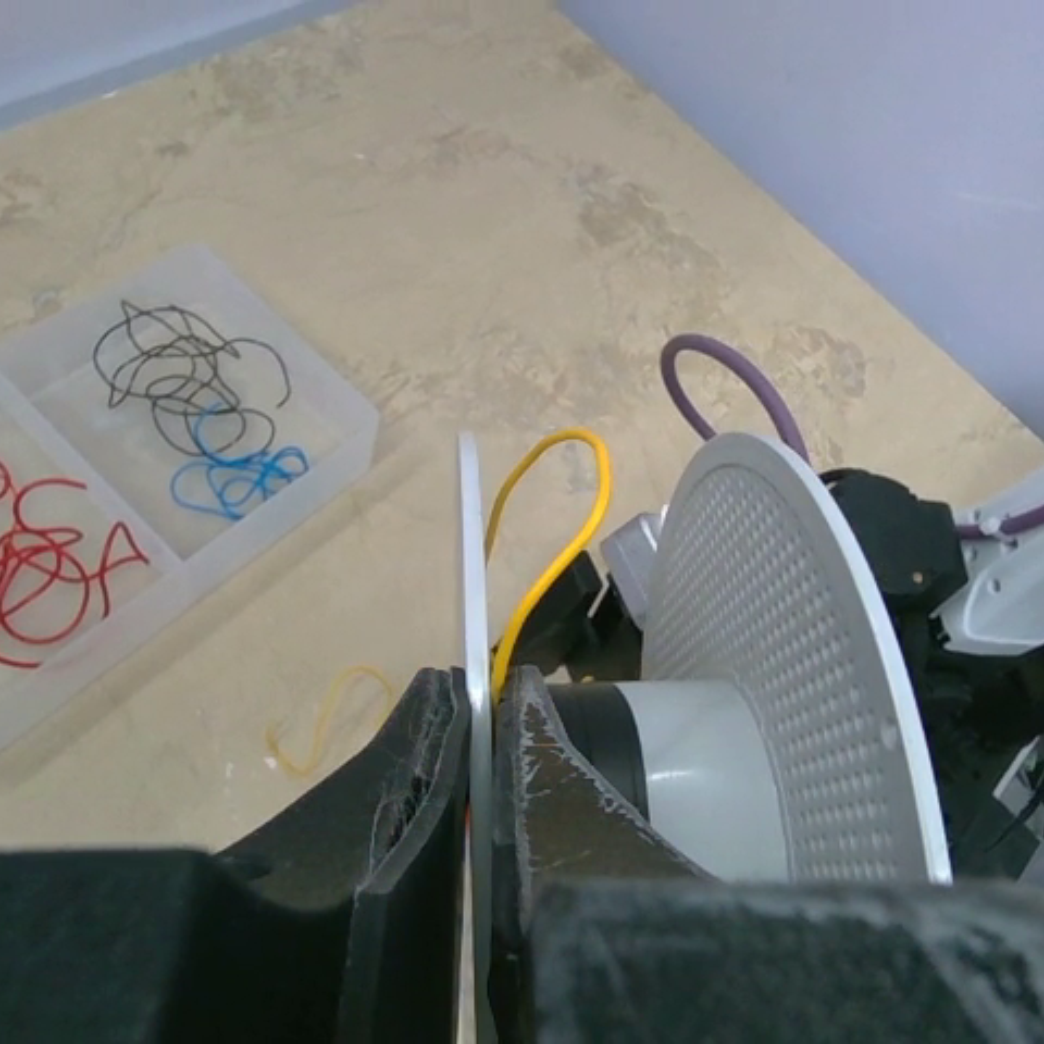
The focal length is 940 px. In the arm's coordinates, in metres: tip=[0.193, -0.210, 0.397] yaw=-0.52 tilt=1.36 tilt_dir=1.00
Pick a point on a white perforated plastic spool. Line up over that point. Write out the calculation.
White perforated plastic spool: pixel (768, 610)
Where the gripper would land: (331, 950)
Gap right in the picture ≈ 0.058 m
Gap up in the picture ≈ 0.026 m
Picture right, in the arm's axes = (cos(yaw), sin(yaw)) = (cos(-0.52), sin(-0.52)) = (0.868, -0.497)
Picture up, in the arm's axes = (-sin(yaw), cos(yaw)) = (0.497, 0.868)
Move = gap right · picture right + gap up · picture up = 0.058 · (0.868, -0.497) + 0.026 · (0.497, 0.868) = (0.063, -0.006) m
Target = tip + move = (0.193, -0.210) + (0.063, -0.006) = (0.256, -0.216) m
Distance to move = √(0.063² + (-0.006)²) = 0.063 m
Lined up before moving (within 0.02 m)? 0.063 ≥ 0.02, so no
